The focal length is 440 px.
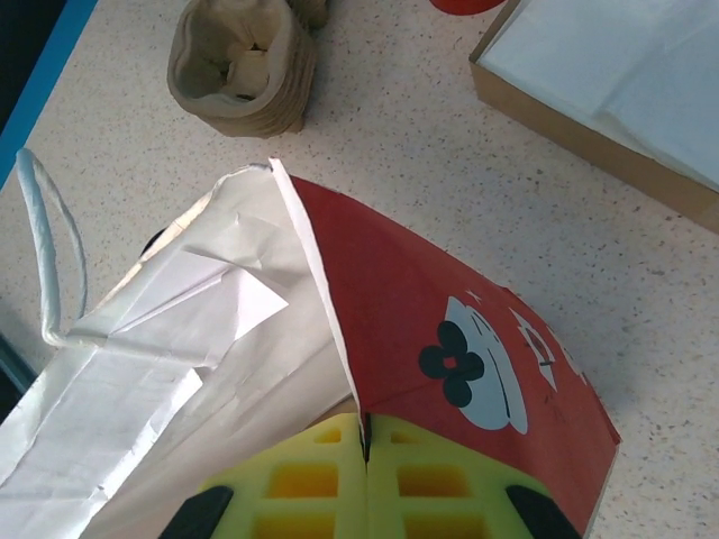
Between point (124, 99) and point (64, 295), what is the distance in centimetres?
24.5

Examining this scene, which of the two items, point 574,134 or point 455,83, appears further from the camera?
point 455,83

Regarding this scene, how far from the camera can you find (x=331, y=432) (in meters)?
0.081

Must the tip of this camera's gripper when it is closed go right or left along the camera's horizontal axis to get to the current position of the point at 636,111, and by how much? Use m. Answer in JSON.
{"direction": "right", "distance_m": 0.169}

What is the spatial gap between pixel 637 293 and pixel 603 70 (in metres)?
0.152

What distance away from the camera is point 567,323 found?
31.5cm

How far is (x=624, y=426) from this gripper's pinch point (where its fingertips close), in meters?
0.275

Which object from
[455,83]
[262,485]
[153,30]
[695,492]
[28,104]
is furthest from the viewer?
[28,104]

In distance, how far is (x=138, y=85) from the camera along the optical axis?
0.517 m

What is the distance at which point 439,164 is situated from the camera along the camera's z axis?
1.202 ft

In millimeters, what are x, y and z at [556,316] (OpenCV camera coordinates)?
(142, 31, 318)

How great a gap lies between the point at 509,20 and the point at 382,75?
12.1 centimetres

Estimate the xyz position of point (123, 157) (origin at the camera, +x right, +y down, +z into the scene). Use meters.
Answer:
(-0.278, -0.136, 0.510)

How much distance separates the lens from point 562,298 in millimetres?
318

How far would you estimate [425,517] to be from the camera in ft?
0.188

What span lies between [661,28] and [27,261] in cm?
68.4

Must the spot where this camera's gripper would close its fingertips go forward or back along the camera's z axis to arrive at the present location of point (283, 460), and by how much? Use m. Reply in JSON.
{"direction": "back", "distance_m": 0.023}

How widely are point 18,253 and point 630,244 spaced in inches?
26.66

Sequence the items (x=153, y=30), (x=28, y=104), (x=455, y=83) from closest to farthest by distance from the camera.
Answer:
(x=455, y=83) < (x=153, y=30) < (x=28, y=104)

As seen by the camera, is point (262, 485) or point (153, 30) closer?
point (262, 485)

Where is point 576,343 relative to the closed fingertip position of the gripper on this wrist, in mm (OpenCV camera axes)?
(152, 14, 218)

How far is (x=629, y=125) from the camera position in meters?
0.269

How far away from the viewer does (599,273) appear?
311mm

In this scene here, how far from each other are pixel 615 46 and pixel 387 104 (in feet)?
0.586

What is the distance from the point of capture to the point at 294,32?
13.35 inches

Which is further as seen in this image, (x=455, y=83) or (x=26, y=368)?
(x=26, y=368)

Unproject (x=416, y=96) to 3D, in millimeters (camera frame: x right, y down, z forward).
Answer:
(48, -155, 383)
